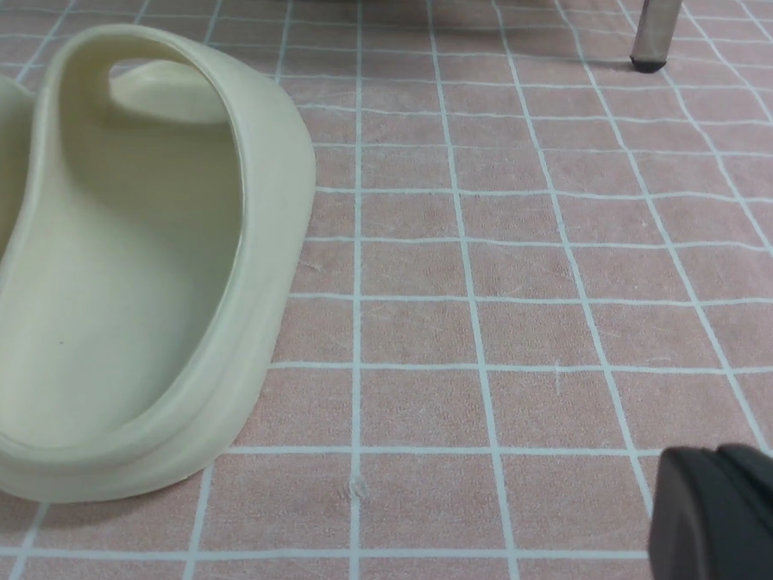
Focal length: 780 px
With the gripper opened to 2.1 inches, will the shoe at pixel (123, 343) fit between the fingers?
Options: Yes | No

No

Depth estimate for the shoe at pixel (123, 343), please.
Options: 17.3 inches | 4.3 inches | 10.9 inches | 6.9 inches

10.9 inches

